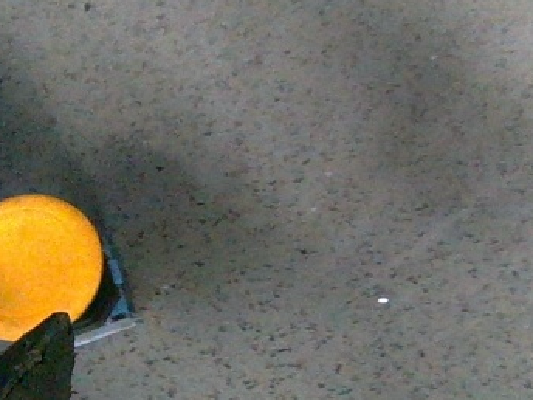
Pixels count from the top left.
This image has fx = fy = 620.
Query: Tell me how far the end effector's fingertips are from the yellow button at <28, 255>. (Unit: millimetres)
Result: 96
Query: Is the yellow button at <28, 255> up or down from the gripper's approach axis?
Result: down
